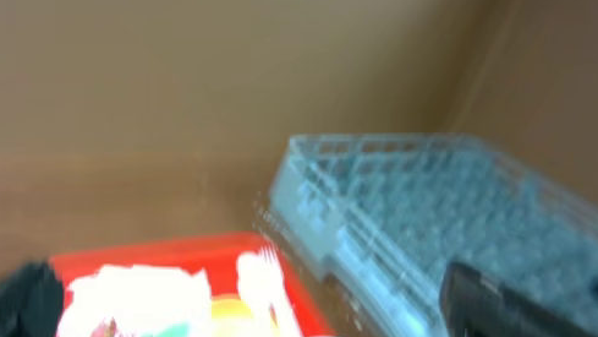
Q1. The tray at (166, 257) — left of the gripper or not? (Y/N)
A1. Y

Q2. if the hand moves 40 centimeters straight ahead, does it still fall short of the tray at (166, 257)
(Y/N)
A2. N

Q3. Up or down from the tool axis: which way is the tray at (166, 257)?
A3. down

